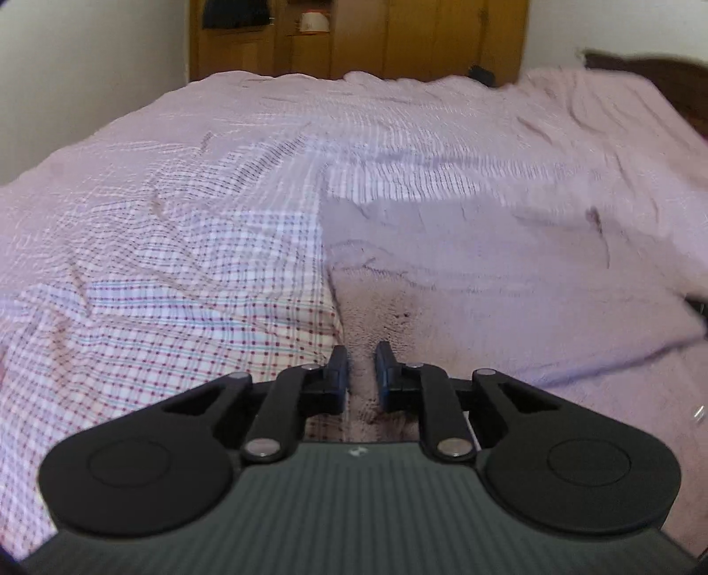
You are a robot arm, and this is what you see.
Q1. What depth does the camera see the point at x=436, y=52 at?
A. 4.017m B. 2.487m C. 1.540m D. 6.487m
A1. B.

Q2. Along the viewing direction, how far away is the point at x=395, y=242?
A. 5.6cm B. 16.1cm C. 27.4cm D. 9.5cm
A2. C.

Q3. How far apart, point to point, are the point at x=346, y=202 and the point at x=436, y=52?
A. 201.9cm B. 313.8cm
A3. B.

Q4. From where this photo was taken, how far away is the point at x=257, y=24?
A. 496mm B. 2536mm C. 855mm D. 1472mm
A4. B.

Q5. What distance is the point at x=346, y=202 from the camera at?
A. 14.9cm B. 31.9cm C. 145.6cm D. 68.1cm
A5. B.

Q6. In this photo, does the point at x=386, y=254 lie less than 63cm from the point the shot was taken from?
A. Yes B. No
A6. A.

